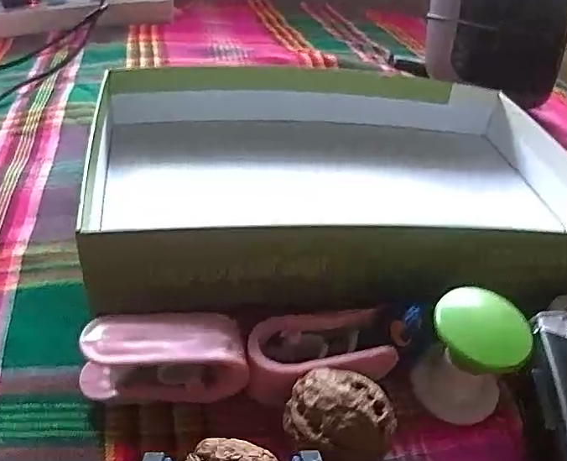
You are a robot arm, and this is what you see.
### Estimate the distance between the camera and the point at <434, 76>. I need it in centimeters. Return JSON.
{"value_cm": 38.9}

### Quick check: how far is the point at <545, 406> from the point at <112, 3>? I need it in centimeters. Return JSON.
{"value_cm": 46.5}

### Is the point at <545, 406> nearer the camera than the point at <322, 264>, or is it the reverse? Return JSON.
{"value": "point at <545, 406>"}

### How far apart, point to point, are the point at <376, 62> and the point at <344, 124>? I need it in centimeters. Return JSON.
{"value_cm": 15.3}

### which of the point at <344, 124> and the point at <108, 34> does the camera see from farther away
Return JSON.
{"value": "point at <108, 34>"}

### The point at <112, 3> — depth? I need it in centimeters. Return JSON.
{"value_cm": 43.7}

